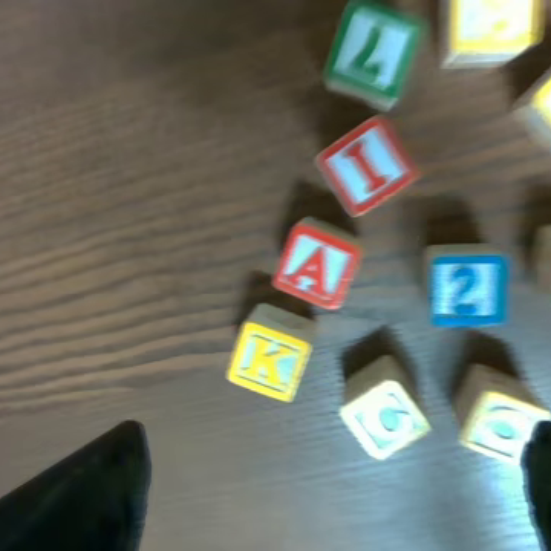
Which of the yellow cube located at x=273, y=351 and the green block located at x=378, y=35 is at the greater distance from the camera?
the yellow cube
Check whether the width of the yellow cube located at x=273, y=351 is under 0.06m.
yes
